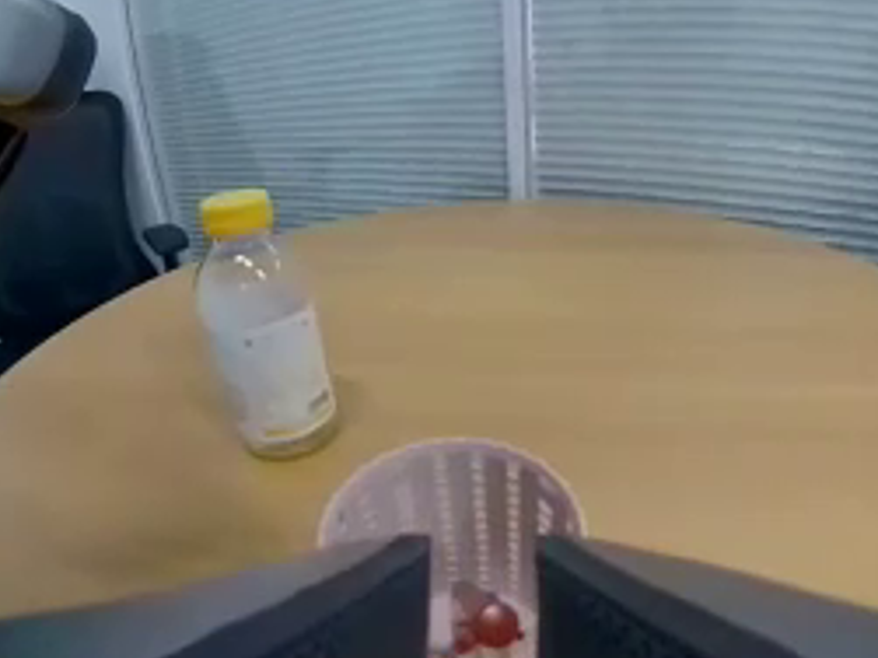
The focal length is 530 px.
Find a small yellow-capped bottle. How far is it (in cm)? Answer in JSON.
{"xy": [264, 320], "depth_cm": 29.9}
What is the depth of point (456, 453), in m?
0.202
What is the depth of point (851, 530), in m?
0.246
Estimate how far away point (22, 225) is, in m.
1.127
